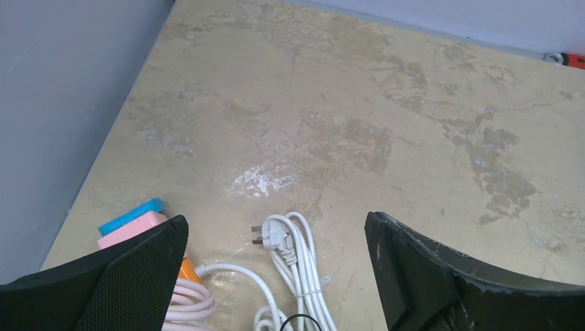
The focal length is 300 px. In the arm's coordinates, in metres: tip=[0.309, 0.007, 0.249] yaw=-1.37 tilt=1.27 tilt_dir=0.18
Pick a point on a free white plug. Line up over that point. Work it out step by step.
Free white plug: at (278, 234)
Where the gripper would land: (273, 266)
Error right in the picture ≈ 0.003 m
Error up in the picture ≈ 0.030 m
Picture right, in the arm's axes = (cos(yaw), sin(yaw)) = (cos(-1.37), sin(-1.37)) = (0.199, -0.980)
Picture up, in the arm's axes = (-sin(yaw), cos(yaw)) = (0.980, 0.199)
Move = error right × picture right + error up × picture up = 0.003 × (0.199, -0.980) + 0.030 × (0.980, 0.199) = (0.030, 0.003) m
Goal = tip + move = (0.309, 0.007) + (0.030, 0.003) = (0.339, 0.010) m
Length of the move = √(0.030² + 0.003²) = 0.030 m
Lined up already (within 0.02 m)? 0.030 ≥ 0.02, so no
